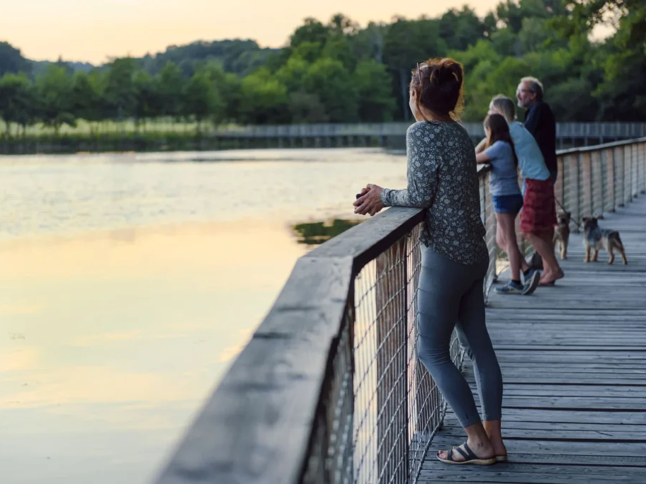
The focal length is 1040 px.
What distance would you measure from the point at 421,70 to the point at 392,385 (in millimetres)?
1071

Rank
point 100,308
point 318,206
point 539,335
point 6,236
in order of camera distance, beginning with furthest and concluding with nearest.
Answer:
point 318,206 → point 6,236 → point 100,308 → point 539,335

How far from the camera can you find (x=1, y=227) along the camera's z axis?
117 ft

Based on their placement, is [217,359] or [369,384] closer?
[369,384]

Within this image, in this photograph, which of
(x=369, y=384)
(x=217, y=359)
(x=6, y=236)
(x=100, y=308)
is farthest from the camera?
(x=6, y=236)

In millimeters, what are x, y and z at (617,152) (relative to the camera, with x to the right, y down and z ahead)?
(4671, -1422, 16450)

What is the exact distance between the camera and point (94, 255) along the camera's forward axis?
28.8 m

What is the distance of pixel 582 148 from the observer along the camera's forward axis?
13.9m

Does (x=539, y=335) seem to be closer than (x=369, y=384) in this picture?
No

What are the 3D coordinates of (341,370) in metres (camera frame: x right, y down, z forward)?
(0.04, 0.26, 2.11)

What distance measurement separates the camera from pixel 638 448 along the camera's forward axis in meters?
4.32

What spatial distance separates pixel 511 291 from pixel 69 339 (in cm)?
1151

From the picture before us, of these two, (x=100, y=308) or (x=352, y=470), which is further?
(x=100, y=308)

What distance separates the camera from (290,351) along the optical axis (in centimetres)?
156

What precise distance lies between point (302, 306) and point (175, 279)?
77.0 ft

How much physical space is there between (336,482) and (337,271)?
42 centimetres

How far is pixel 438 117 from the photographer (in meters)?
3.48

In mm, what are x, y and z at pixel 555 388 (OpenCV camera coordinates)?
(1209, 760, 5390)

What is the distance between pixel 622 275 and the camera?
9.66 metres

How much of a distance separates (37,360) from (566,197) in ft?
30.2

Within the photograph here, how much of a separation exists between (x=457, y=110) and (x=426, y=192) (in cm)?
32

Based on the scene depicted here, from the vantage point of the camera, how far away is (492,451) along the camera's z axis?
4015 mm

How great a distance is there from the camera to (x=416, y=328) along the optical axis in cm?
436
